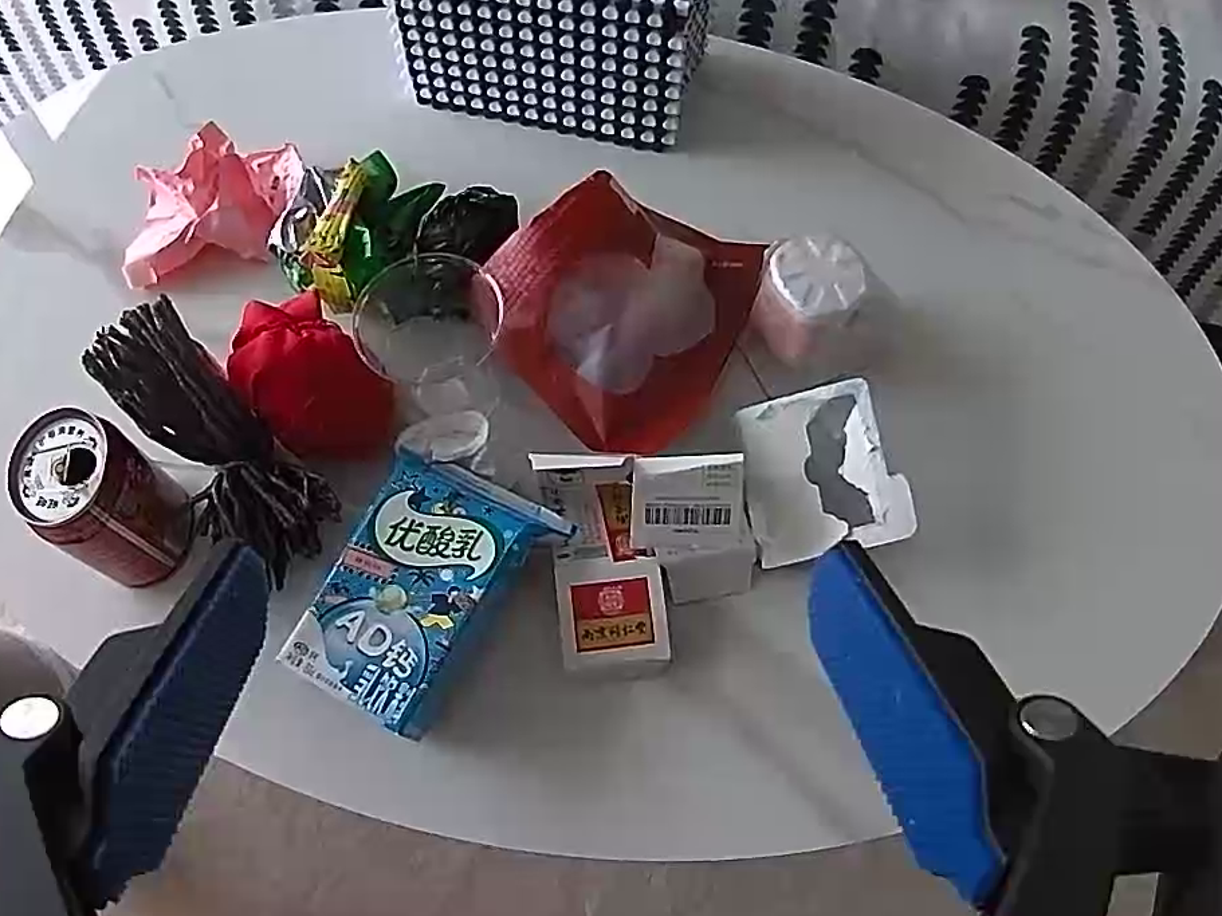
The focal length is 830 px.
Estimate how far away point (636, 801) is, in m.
0.317
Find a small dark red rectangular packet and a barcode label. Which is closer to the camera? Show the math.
Small dark red rectangular packet: pixel (624, 313), depth ~ 39.3 cm
Barcode label: pixel (655, 512), depth ~ 34.5 cm
Comparison: 34.5 < 39.3
Answer: barcode label
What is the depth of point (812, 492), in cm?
36.4
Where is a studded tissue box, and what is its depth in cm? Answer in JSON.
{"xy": [565, 15], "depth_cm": 44.5}
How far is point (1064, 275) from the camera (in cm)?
44.2
